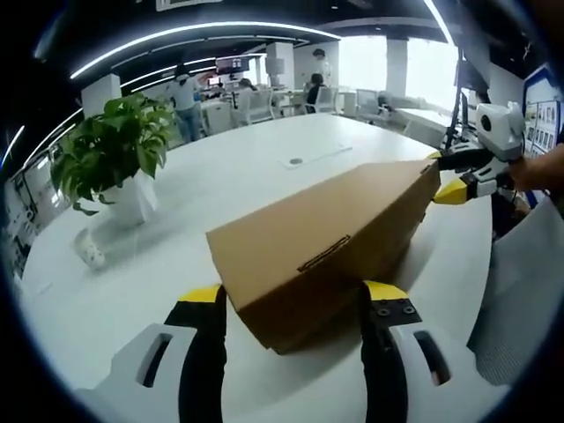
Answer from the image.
the camera and the spot at (148, 237) more than 0.5 m apart?
(A) Yes
(B) No
B
Which has more distance from the camera: the spot at (212, 92) or the spot at (380, 213)?
(A) the spot at (212, 92)
(B) the spot at (380, 213)
A
Report the depth value at the spot at (158, 94).
(A) 1.131 m
(B) 4.116 m
(C) 2.158 m
B
am i right that the spot at (170, 307) is further from camera than the spot at (298, 226)
(A) No
(B) Yes
B
Work out how far the spot at (184, 257) is from the camera's viewpoint.
(A) 0.558 m
(B) 0.291 m
(C) 2.048 m
(D) 1.069 m
B
how far apart the spot at (170, 307) and the spot at (148, 237)
(A) 0.356 m
(B) 0.194 m
B
